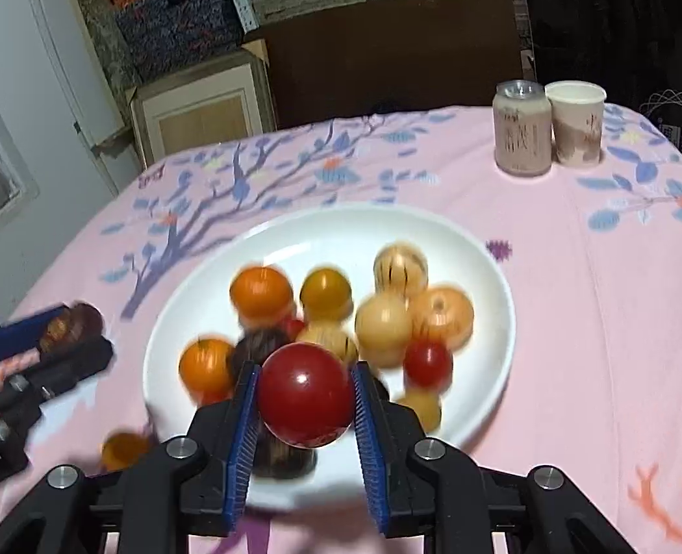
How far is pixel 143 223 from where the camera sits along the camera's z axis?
1.681ft

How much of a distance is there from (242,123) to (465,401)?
1.328 metres

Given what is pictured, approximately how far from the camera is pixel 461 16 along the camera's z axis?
994 mm

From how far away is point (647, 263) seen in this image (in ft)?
0.850

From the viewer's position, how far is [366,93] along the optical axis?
3.999 ft

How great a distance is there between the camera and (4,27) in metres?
0.822

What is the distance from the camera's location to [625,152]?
377mm

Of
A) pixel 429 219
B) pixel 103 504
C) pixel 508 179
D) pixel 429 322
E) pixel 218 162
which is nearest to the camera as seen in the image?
pixel 103 504

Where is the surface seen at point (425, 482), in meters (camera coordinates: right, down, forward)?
(0.018, 0.042, 0.073)

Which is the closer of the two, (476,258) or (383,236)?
(476,258)

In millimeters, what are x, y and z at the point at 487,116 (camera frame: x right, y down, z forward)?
(211, -225, 510)

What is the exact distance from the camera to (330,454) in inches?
8.53

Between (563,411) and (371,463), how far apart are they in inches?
7.18

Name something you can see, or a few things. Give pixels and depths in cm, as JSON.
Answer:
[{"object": "red tomato", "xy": [304, 393], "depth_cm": 10.5}]

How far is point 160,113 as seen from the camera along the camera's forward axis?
4.503 feet

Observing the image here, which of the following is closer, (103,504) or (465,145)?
(103,504)

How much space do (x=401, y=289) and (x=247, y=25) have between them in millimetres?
1325

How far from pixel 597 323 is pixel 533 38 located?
104.3cm
